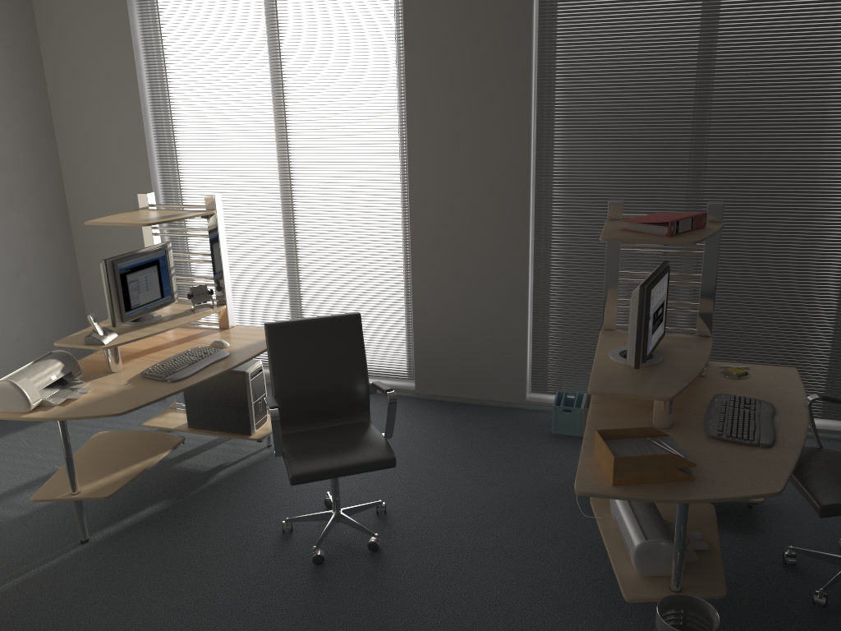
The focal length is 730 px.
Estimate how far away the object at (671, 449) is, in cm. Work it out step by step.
Opposite edges: (653, 439), (684, 457)
Actual size ≈ 13.5 cm
Apparent size = √((684 − 653)² + (457 − 439)²) = 36 px
Depth = focal length × actual size ÷ apparent size = 730 × 13.5 ÷ 36 = 273.8 cm
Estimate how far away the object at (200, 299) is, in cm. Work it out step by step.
Opposite edges: (187, 297), (213, 297)
Actual size ≈ 15.7 cm
Apparent size = 213 − 187 = 26 px
Depth = focal length × actual size ÷ apparent size = 730 × 15.7 ÷ 26 = 440.8 cm
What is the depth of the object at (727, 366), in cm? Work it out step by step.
Opposite edges: (716, 366), (749, 367)
Actual size ≈ 16.4 cm
Apparent size = √((749 − 716)² + (367 − 366)²) = 33 px
Depth = focal length × actual size ÷ apparent size = 730 × 16.4 ÷ 33 = 362.8 cm
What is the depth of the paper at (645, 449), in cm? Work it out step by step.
Opposite edges: (605, 444), (681, 448)
Actual size ≈ 28.4 cm
Apparent size = √((681 − 605)² + (448 − 444)²) = 76 px
Depth = focal length × actual size ÷ apparent size = 730 × 28.4 ÷ 76 = 272.8 cm
